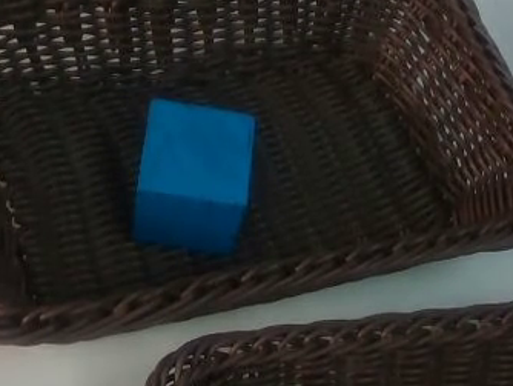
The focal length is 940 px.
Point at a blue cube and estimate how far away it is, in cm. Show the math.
Pixel: (194, 174)
Edges: (184, 246), (206, 106)
Apparent size = √((206 - 184)² + (246 - 106)²) = 142 px
True size ≈ 6.7 cm
Distance = focal length · true size / apparent size = 940 · 6.7 / 142 = 44.4 cm
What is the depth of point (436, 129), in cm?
51.5
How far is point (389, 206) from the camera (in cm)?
50.0
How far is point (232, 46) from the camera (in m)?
0.515
